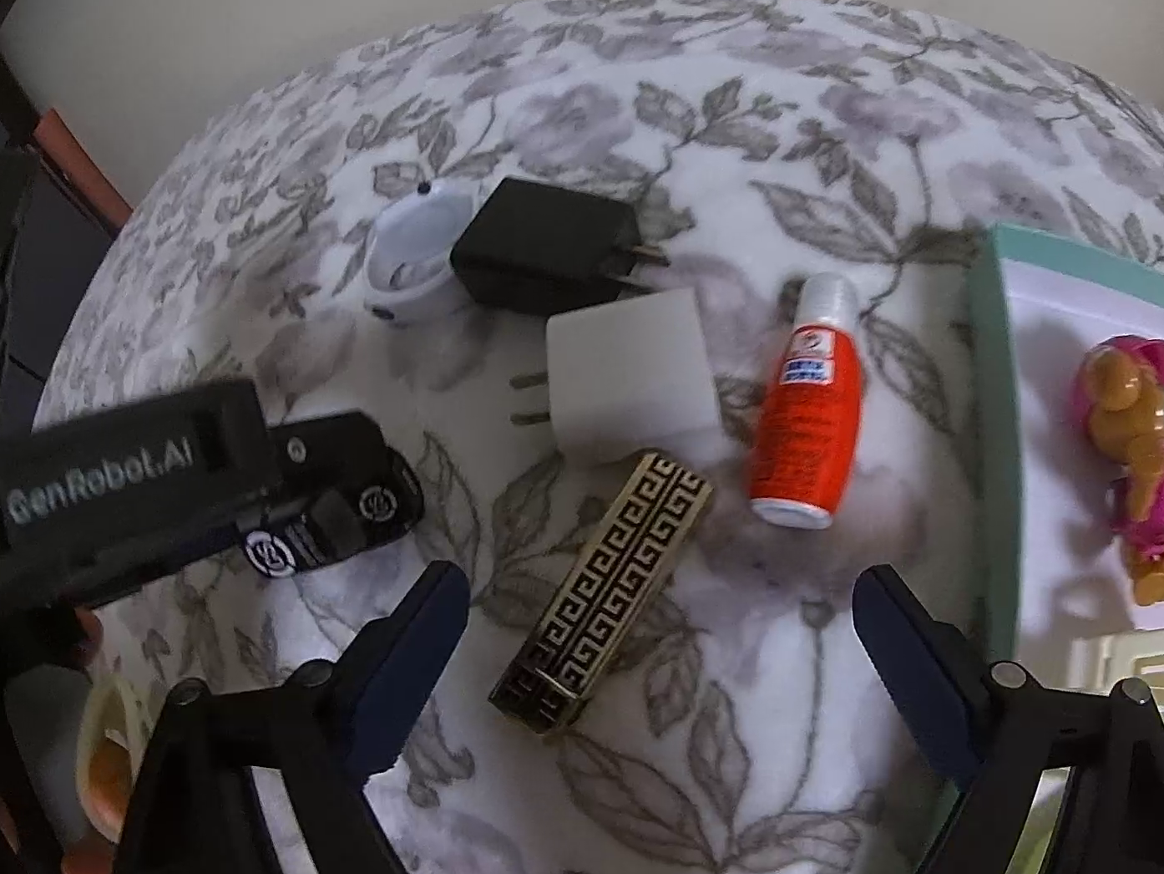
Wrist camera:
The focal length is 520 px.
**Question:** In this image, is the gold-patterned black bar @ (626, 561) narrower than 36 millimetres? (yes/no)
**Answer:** yes

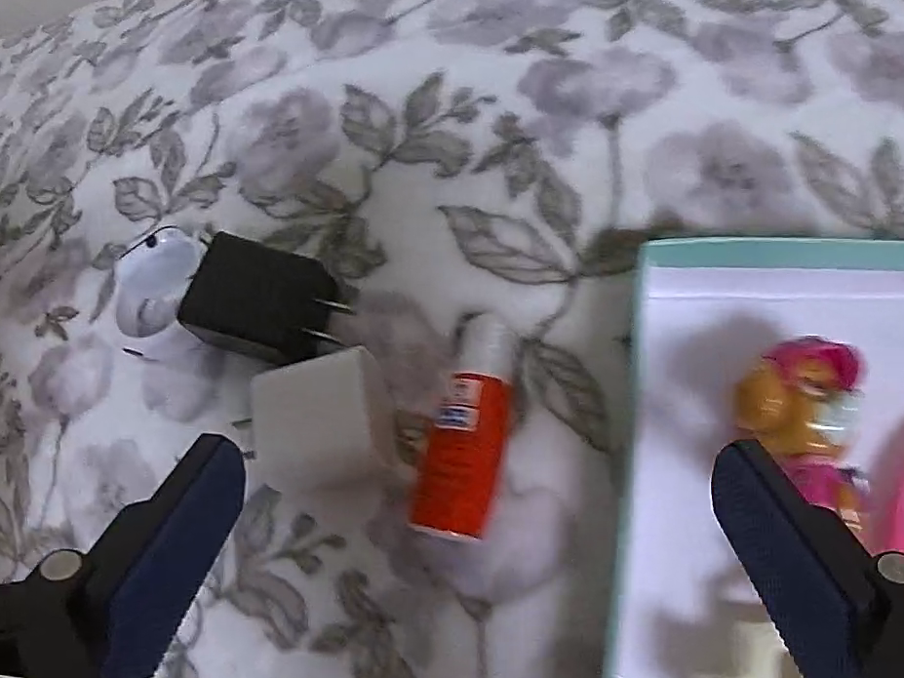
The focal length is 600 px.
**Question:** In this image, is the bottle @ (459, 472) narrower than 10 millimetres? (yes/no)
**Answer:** no

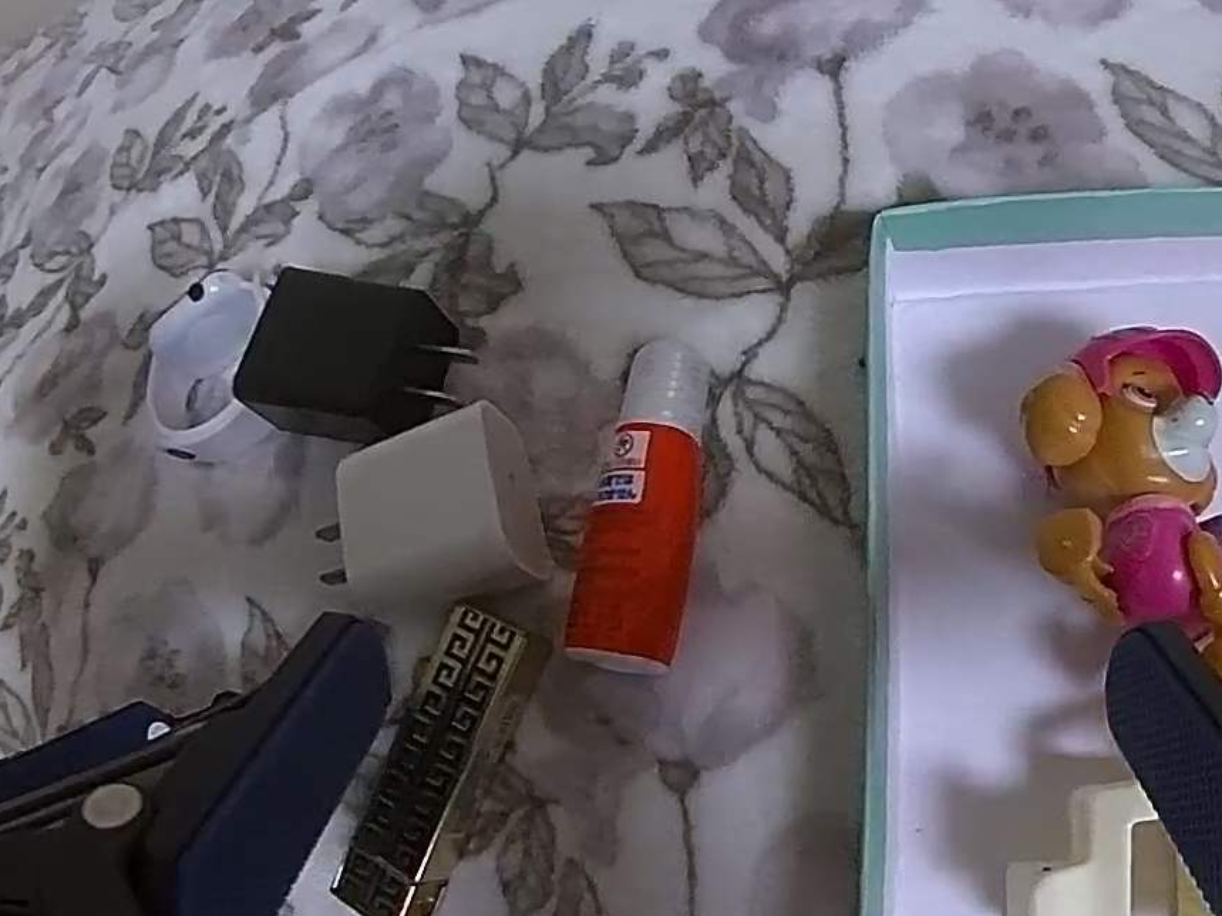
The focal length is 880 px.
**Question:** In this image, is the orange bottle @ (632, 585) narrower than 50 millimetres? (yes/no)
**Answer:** yes

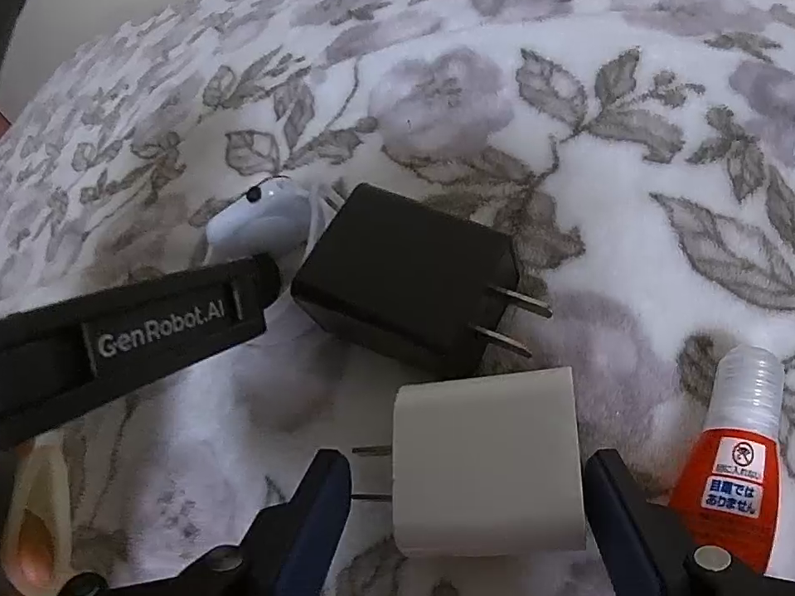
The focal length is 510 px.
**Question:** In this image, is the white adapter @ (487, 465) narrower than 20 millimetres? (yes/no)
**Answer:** no

